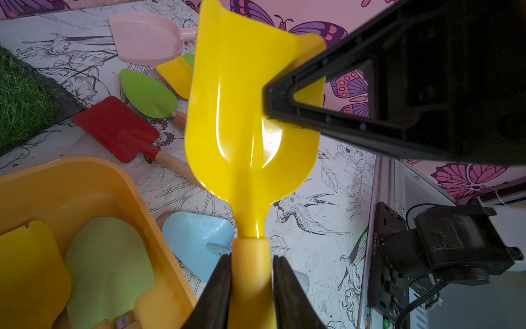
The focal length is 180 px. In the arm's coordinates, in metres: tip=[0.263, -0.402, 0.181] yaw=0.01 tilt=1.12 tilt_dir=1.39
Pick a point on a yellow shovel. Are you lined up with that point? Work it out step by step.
Yellow shovel: pixel (251, 113)
Spot straight below the gripper: (206, 285)
Offset right in the image ≈ -0.016 m (measured in the arm's xy plane; from this camera angle, the point appears right of the landing spot)
Offset up in the image ≈ 0.058 m
Image right, in the arm's axes = (cos(yaw), sin(yaw)) = (cos(0.01), sin(0.01)) = (1.000, 0.010)
Image up, in the arm's axes = (-sin(yaw), cos(yaw)) = (-0.010, 1.000)
Move = offset right × image right + offset up × image up = -0.016 × (1.000, 0.010) + 0.058 × (-0.010, 1.000) = (-0.017, 0.058) m
Target = tip + move = (0.263, -0.402) + (-0.017, 0.058) = (0.246, -0.344) m
Distance to move = √((-0.017)² + 0.058²) = 0.060 m
Lined up (within 0.02 m)? 0.060 ≥ 0.02, so no
